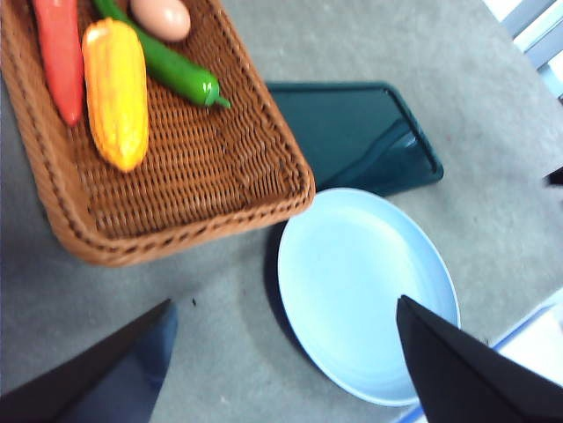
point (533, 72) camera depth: 90.1 cm
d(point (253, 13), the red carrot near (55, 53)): 29.2 cm
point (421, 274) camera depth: 43.4 cm
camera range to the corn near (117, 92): 29.9 cm
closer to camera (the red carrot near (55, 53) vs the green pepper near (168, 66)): The red carrot
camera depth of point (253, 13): 52.6 cm
